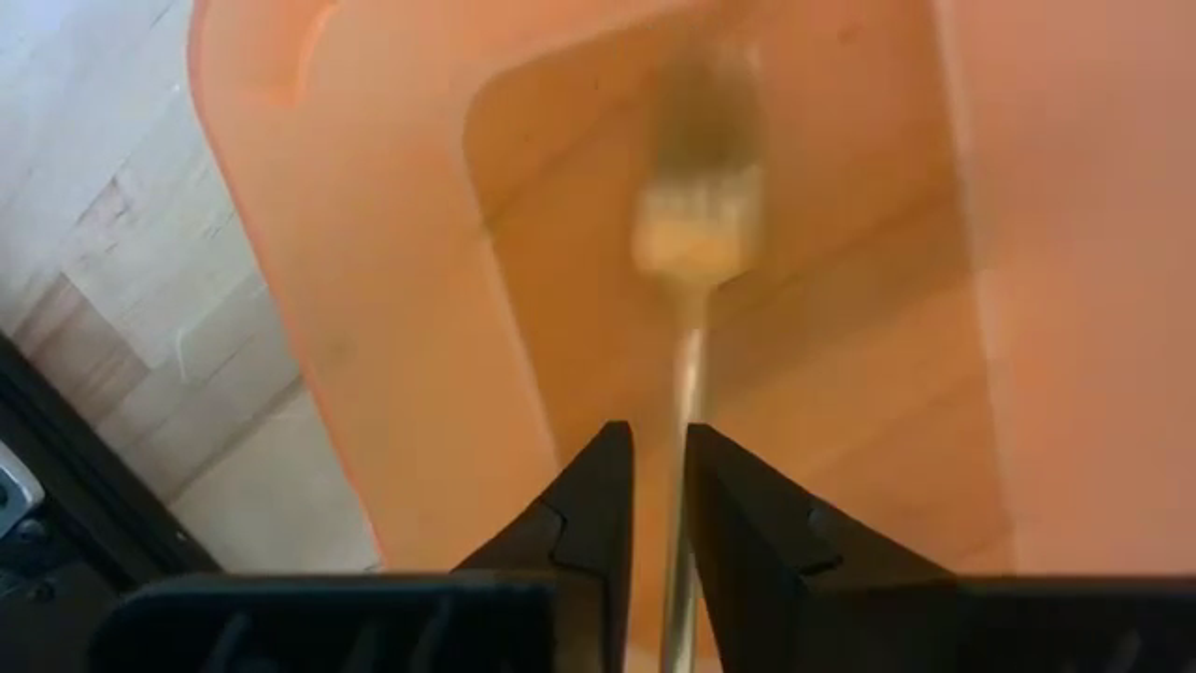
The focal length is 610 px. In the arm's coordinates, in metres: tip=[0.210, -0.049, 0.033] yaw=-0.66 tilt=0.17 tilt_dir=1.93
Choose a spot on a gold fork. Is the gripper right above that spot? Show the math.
Gold fork: at (696, 281)
Where the gripper would land: (670, 372)
Gap right in the picture ≈ 0.006 m
Gap up in the picture ≈ 0.023 m
Picture right, in the arm's axes = (cos(yaw), sin(yaw)) = (cos(-0.66), sin(-0.66)) = (0.790, -0.613)
Picture up, in the arm's axes = (-sin(yaw), cos(yaw)) = (0.613, 0.790)
Move = gap right × picture right + gap up × picture up = 0.006 × (0.790, -0.613) + 0.023 × (0.613, 0.790) = (0.019, 0.014) m
Goal = tip + move = (0.210, -0.049) + (0.019, 0.014) = (0.229, -0.035) m
Distance to move = √(0.019² + 0.014²) = 0.024 m
Lined up (within 0.02 m)? 0.024 ≥ 0.02, so no
